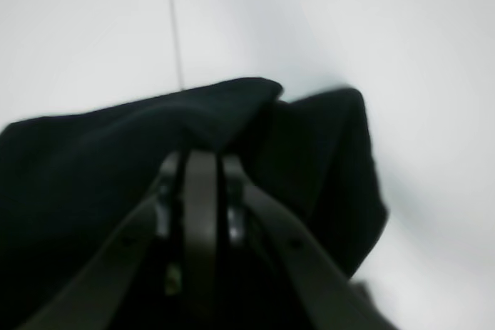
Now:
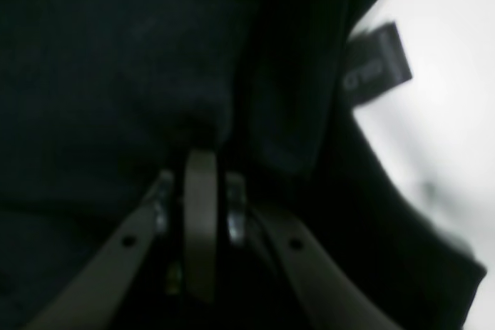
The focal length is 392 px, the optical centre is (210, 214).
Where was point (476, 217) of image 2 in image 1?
out of view
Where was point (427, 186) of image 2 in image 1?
out of view
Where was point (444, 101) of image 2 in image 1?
out of view
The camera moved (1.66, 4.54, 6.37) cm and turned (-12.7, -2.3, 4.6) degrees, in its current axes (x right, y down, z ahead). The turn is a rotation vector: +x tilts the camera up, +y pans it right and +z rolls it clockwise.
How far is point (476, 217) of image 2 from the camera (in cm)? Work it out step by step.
Match in image 1: out of view, so can't triangulate
Depth: about 14.3 cm
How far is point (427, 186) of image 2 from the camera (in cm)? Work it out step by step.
Match in image 1: out of view, so can't triangulate
Depth: about 14.4 cm
